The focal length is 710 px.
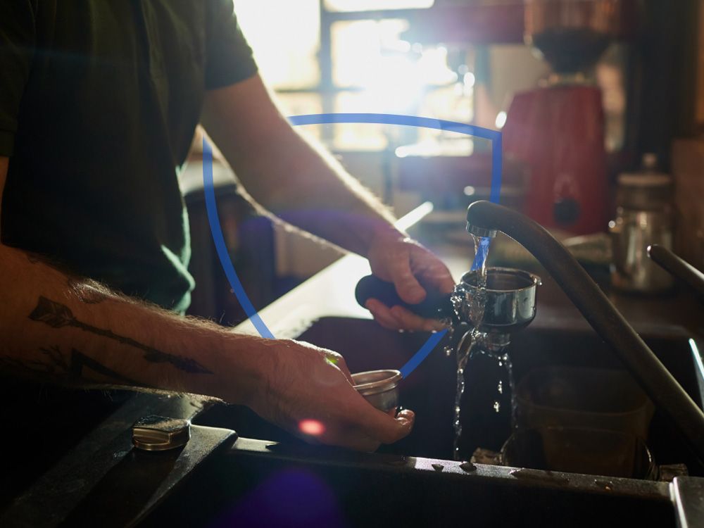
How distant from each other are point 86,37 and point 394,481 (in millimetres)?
696

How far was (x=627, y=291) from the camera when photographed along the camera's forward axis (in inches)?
51.6

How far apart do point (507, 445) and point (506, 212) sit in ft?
1.01

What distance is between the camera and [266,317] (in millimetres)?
1194

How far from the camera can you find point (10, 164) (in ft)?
2.98

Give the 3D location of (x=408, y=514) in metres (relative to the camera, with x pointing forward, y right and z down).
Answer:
(0.62, 0.05, 0.22)

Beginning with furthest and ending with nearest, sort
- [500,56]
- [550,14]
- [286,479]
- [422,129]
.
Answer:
[422,129]
[500,56]
[550,14]
[286,479]

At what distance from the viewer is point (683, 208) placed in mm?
1622

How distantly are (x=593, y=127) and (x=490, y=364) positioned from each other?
3.93 feet

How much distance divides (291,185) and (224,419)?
636 mm

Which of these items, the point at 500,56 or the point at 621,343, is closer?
the point at 621,343

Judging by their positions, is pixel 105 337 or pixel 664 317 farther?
pixel 664 317

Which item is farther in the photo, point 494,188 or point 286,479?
point 494,188

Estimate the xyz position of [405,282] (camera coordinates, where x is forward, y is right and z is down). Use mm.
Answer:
(1001, 76, 26)

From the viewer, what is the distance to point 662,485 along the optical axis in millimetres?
570

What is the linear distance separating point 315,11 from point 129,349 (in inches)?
180

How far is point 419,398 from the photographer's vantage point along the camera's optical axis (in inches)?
44.3

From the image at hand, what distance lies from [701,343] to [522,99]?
1.07 m

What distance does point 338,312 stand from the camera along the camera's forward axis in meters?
1.23

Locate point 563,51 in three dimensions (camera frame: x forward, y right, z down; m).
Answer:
(1.88, 0.56, -0.56)

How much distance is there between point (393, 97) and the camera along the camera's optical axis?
456cm

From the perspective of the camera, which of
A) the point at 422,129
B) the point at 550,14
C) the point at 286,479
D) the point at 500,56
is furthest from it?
the point at 422,129

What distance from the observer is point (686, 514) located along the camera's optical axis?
515mm
